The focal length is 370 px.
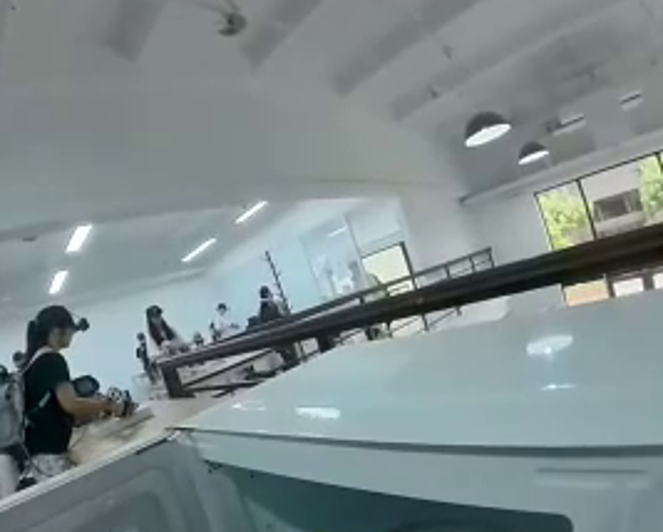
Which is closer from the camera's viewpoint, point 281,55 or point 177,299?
point 281,55

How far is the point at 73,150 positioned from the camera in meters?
2.340

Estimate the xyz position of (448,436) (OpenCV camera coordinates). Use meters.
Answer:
(0.054, 0.071, 0.157)

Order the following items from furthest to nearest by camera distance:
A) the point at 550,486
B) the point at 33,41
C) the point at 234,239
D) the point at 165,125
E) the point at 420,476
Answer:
the point at 234,239 > the point at 165,125 > the point at 33,41 > the point at 420,476 > the point at 550,486

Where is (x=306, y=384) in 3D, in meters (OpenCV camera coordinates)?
(-0.019, 0.105, 0.329)

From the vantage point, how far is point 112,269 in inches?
169.92

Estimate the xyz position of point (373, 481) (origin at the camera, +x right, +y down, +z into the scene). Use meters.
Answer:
(0.027, 0.106, 0.174)

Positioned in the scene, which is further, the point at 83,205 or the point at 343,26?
the point at 343,26

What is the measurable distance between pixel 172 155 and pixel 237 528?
3172 millimetres

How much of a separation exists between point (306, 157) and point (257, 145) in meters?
0.639

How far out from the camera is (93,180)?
2.400 m

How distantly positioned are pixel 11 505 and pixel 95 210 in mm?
2679

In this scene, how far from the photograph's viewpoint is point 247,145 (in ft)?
11.813

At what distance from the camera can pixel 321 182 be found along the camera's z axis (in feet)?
13.994

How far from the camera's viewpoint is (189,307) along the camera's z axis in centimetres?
459.8

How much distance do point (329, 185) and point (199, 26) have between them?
6.862 ft

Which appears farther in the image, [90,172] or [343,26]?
[343,26]

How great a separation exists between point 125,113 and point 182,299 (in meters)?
2.524

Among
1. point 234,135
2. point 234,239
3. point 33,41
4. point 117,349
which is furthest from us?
point 234,239

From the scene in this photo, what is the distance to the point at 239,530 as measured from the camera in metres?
0.290

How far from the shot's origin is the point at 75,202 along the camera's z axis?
2.251 metres

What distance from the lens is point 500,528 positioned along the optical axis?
0.317m

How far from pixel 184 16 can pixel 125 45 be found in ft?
1.823
